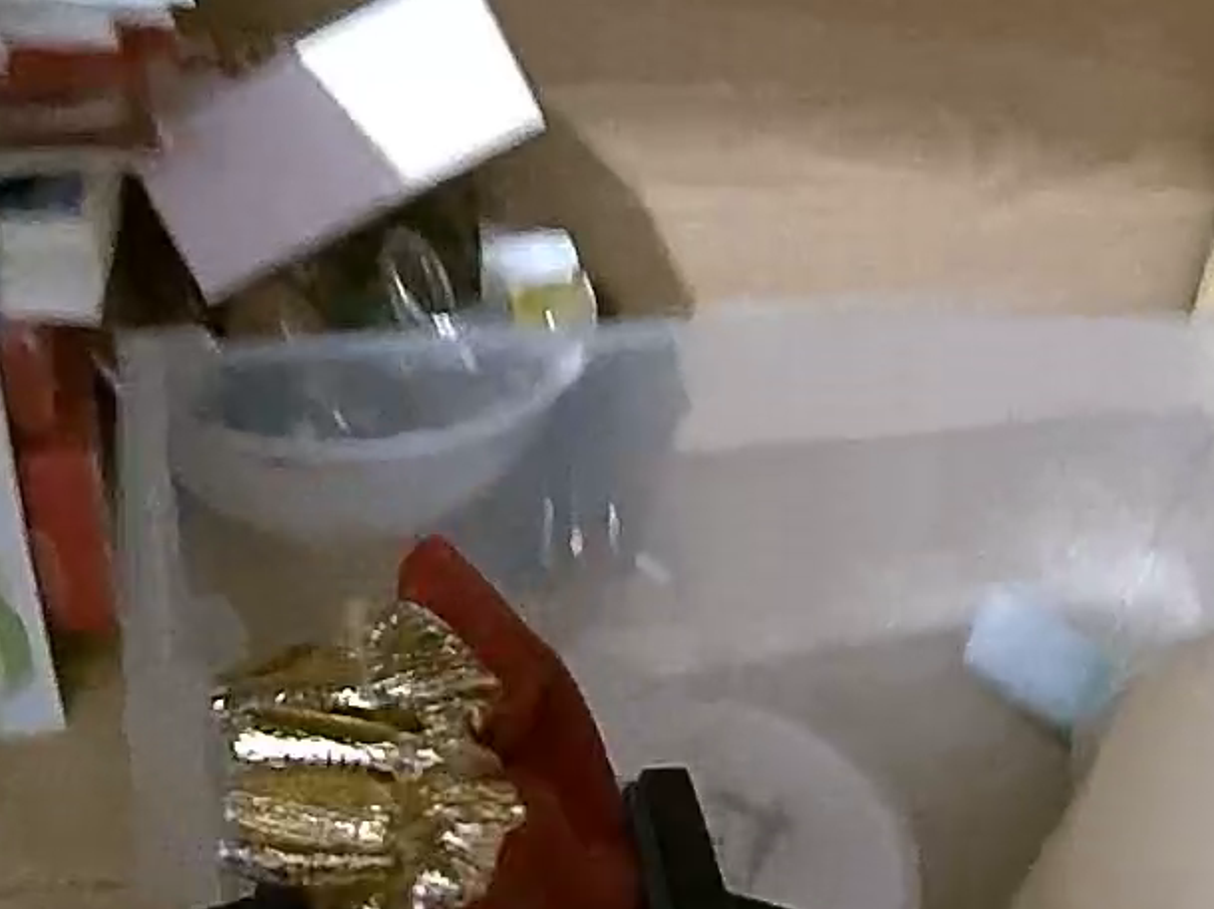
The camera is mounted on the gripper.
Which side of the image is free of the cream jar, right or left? left
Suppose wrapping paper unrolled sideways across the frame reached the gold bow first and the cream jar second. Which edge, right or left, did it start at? left
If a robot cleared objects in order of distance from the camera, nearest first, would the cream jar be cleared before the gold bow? no
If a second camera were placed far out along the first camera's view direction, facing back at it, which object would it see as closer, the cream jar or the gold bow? the cream jar
